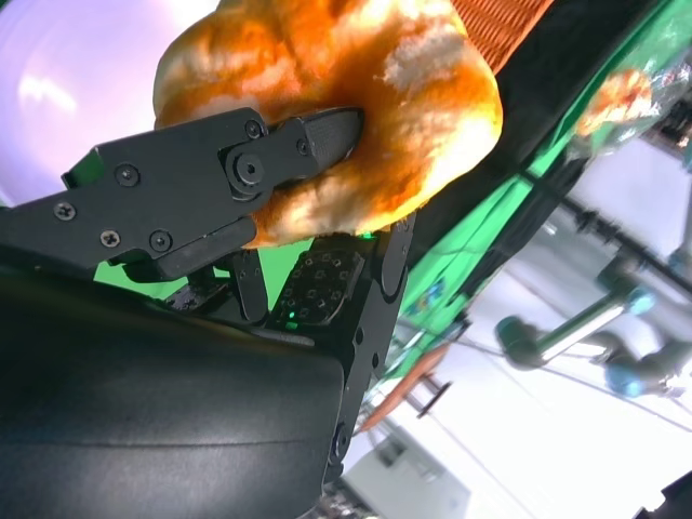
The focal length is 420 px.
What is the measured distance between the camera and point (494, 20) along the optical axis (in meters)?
0.452

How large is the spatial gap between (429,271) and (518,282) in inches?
42.71

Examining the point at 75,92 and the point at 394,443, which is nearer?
the point at 75,92

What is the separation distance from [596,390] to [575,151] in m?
1.217

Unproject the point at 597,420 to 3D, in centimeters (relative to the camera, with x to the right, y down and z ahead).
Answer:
(101.0, 66.5, 171.1)

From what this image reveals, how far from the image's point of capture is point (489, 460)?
1790 millimetres

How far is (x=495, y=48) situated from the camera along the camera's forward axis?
1.477 feet

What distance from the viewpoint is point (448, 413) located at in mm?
1868

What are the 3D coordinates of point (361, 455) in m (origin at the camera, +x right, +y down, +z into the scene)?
(0.028, 0.576, 1.222)

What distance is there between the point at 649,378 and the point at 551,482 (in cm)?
65.1

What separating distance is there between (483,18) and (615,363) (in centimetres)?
139.2

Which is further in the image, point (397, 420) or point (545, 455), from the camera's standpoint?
point (545, 455)

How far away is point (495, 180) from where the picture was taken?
0.838 meters

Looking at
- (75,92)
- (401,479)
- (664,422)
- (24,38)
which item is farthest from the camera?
(664,422)

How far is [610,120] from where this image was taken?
857mm

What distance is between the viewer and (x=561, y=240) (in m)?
1.515

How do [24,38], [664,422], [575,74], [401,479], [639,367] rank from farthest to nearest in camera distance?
[664,422], [639,367], [401,479], [575,74], [24,38]

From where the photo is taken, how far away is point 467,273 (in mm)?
1091

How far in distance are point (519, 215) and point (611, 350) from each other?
0.743 m

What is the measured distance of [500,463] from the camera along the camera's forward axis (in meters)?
1.778

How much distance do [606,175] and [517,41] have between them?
1.510 metres

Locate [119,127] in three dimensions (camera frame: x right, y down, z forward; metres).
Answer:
(-0.153, -0.087, 0.274)

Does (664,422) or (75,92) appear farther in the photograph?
(664,422)
